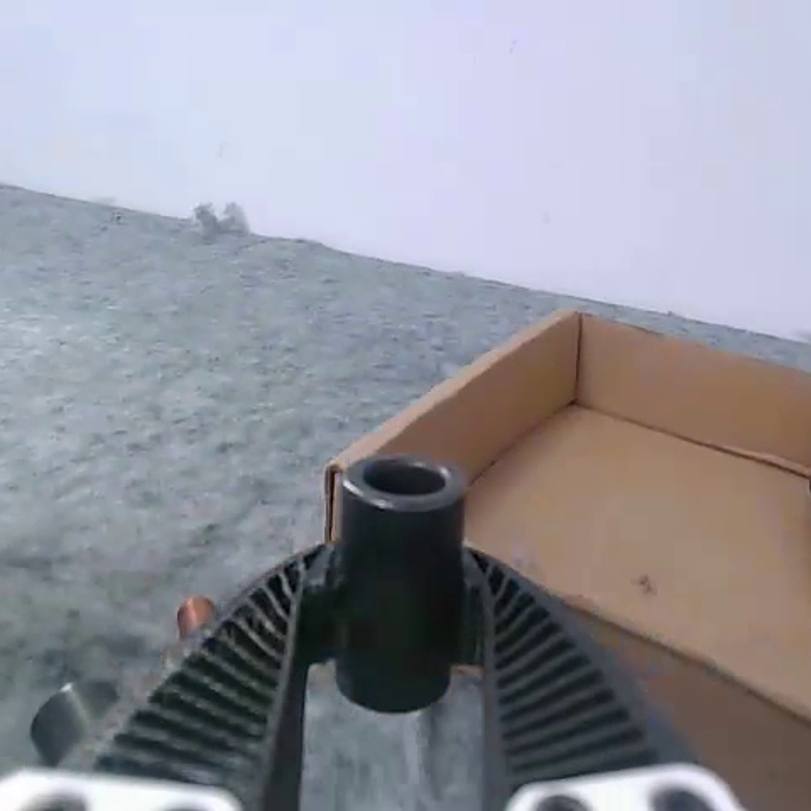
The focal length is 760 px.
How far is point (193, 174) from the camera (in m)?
0.521
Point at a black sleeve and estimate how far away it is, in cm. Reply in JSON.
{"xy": [394, 576], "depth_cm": 11.2}
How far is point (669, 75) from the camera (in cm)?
37.2
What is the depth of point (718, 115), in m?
0.372
